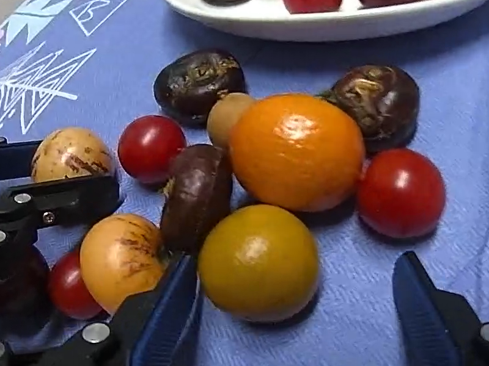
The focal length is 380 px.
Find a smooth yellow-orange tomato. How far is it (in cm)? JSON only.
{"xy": [259, 261], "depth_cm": 10.1}
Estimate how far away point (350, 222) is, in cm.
13.7
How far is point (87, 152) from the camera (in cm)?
14.7
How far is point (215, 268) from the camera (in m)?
0.104
